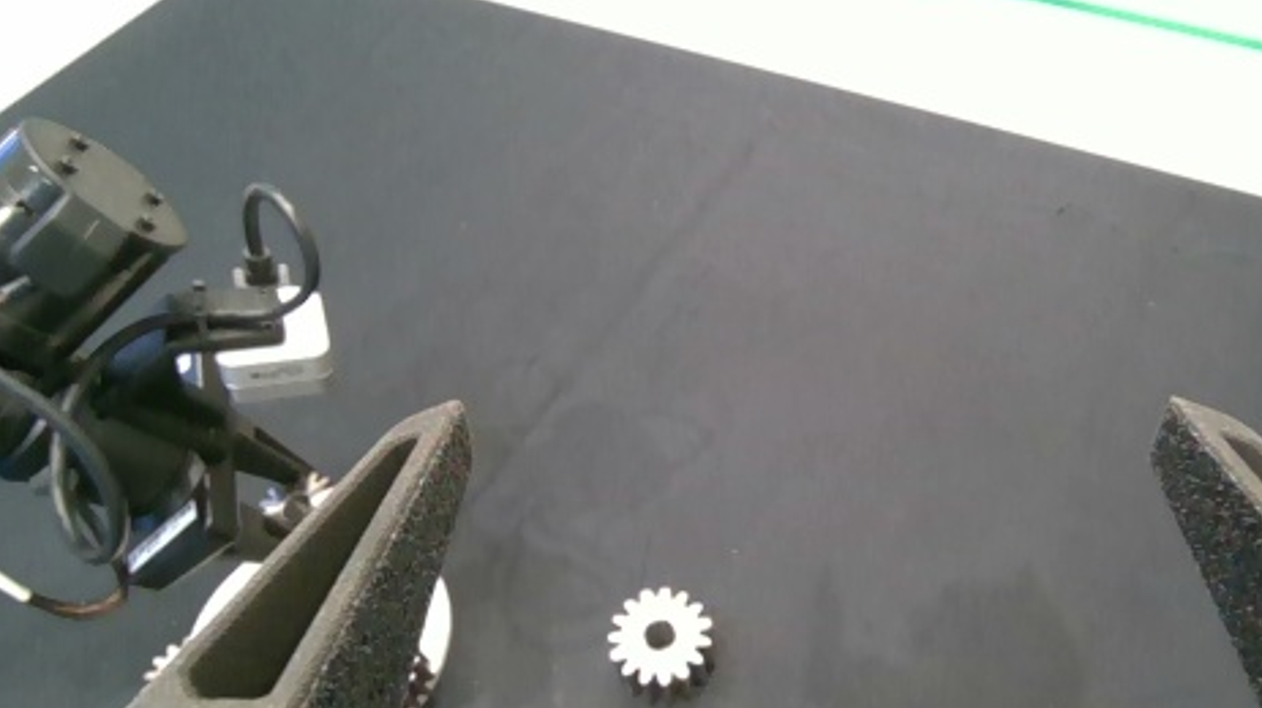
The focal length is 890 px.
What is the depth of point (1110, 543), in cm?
48.5
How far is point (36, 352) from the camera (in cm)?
30.4
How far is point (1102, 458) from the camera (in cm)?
51.4
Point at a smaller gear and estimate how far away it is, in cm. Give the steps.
Location: (660, 644)
Opposite edges: (660, 589), (660, 698)
Apparent span = 698 - 589 = 109 px
Real span ≈ 5.4 cm
Depth = focal length · real span / apparent span = 890 · 5.4 / 109 = 44.1 cm
